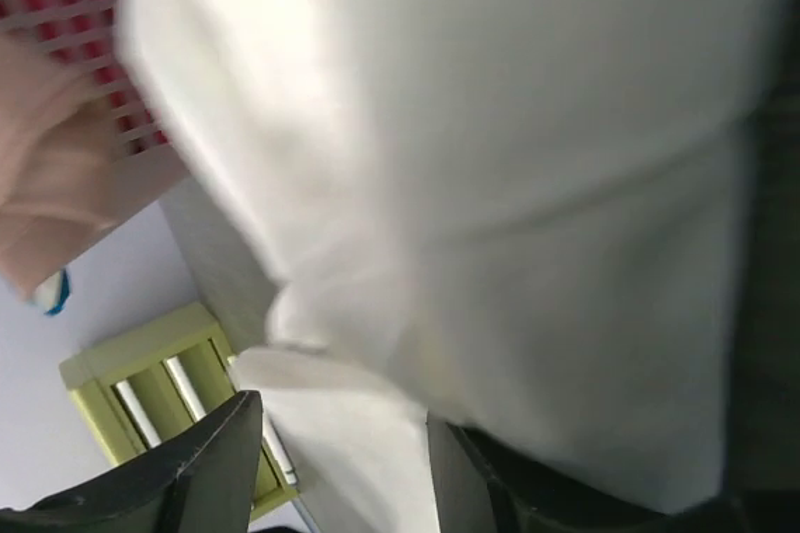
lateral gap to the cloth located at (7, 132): left 109 millimetres
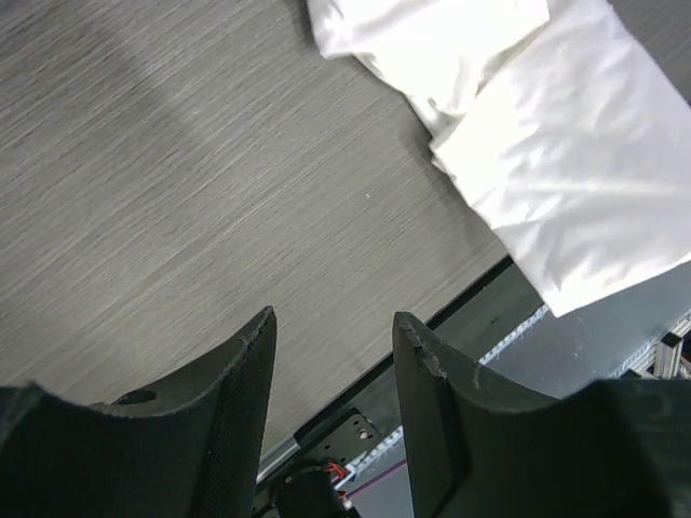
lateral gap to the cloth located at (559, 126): right 166 millimetres
